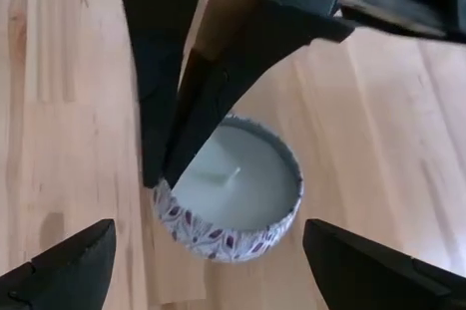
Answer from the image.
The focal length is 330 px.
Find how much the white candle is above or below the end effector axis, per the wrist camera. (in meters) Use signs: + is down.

-0.006

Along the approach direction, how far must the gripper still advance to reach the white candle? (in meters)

0.026

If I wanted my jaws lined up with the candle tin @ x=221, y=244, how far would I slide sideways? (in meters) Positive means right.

+0.002

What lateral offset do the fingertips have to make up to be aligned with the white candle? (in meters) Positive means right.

+0.009

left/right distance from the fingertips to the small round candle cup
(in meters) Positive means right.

+0.005

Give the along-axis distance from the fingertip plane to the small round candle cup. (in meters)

0.015

